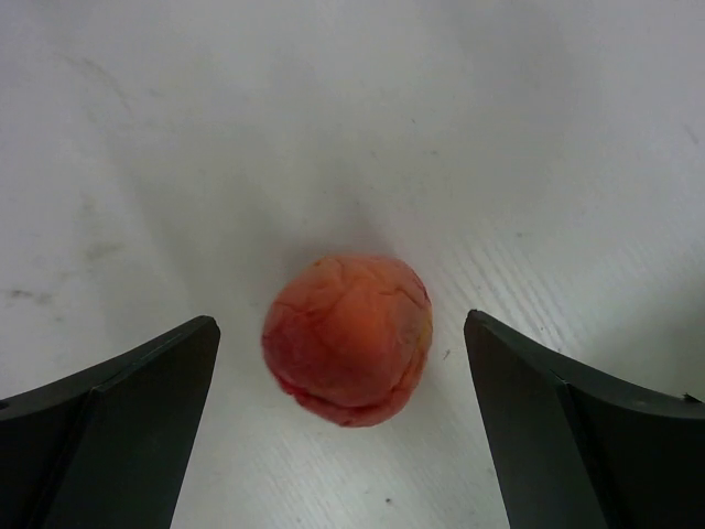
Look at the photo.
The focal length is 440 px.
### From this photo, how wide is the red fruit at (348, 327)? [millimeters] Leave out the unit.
63

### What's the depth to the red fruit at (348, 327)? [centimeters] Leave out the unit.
13.9

